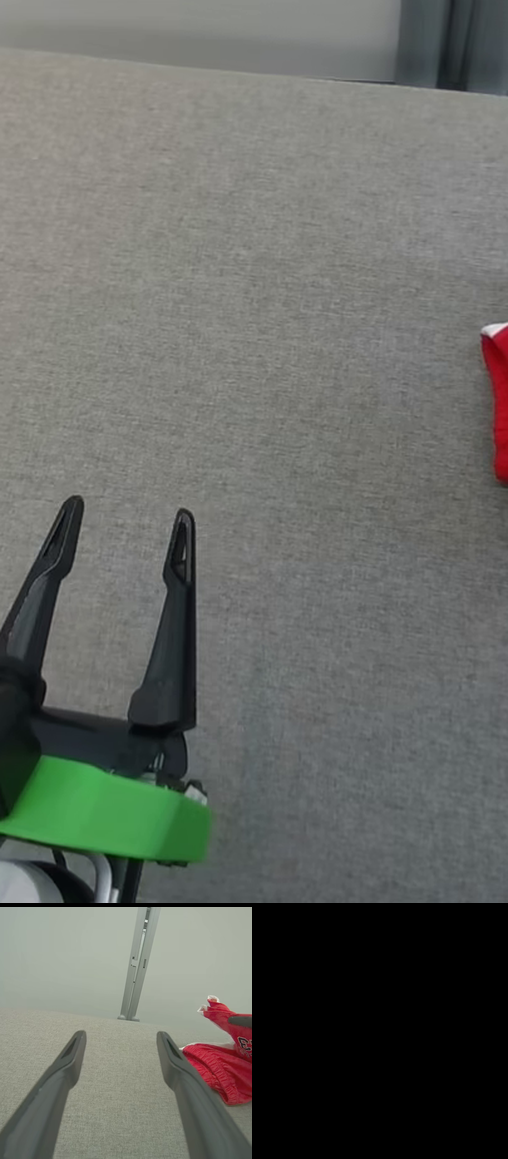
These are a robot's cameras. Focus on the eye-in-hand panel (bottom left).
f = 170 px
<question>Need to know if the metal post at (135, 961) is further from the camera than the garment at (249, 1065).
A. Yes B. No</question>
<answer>A. Yes</answer>
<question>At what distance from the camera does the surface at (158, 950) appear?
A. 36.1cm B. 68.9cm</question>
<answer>B. 68.9cm</answer>
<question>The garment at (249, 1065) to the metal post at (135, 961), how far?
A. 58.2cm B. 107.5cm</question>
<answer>A. 58.2cm</answer>
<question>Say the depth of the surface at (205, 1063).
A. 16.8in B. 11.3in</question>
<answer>B. 11.3in</answer>
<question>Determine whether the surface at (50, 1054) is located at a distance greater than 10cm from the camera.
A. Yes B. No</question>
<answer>A. Yes</answer>
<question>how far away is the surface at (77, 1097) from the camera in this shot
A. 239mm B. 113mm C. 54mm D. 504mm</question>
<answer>A. 239mm</answer>
